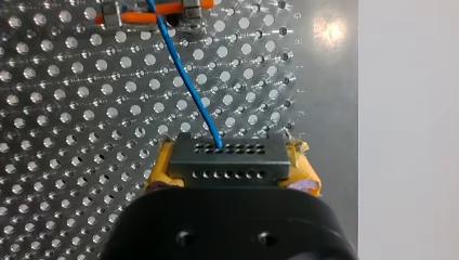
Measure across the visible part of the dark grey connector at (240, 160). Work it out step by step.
Actual size: about 4.4 cm
Opposite edges: (169, 159), (289, 162)
Size in the image = sqrt((289 - 169)^2 + (162 - 159)^2) = 120 px
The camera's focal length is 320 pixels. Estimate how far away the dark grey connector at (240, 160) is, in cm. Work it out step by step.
Distance from the camera = focal length * actual size / size in the image = 320 * 4.4 / 120 = 11.7 cm
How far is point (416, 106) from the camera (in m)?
0.29
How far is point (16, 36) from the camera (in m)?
0.26
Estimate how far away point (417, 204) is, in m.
0.32
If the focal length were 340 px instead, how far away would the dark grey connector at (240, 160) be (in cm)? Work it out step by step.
Distance from the camera = focal length * actual size / size in the image = 340 * 4.4 / 120 = 12.5 cm
